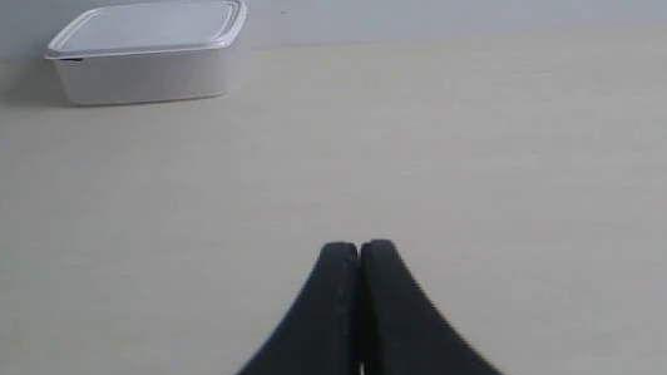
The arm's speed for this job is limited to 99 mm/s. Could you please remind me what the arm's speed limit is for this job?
The arm's speed limit for this job is 99 mm/s.

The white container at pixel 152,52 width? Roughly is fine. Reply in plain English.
For the white container at pixel 152,52, the width is 0.18 m.

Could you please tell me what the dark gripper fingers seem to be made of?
They seem to be made of a matte material such as plastic or rubber.

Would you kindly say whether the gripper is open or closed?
The gripper looks closed, with its two fingertips nearly touching.

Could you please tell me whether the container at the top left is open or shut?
Shut, with its lid on

